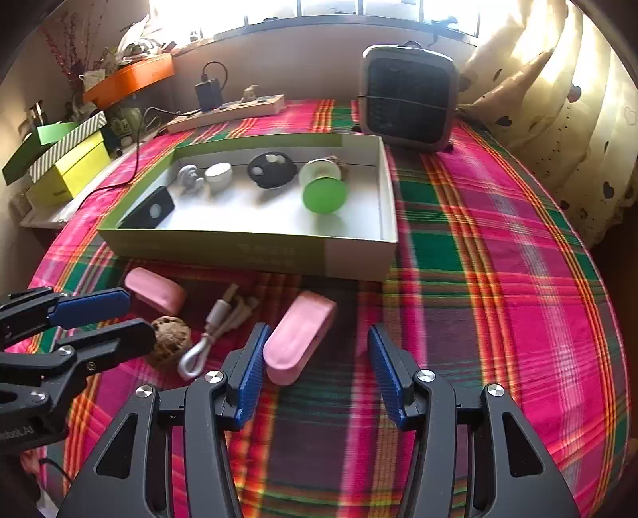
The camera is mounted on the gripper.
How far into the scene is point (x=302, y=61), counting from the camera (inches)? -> approx. 16.7 in
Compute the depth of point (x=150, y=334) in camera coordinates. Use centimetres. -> approx. 9.6 cm
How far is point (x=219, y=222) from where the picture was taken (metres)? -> approx. 0.194 m
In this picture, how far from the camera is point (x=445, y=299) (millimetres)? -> approx. 139 mm
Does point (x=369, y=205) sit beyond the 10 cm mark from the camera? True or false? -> true
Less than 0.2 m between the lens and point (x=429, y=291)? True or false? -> true
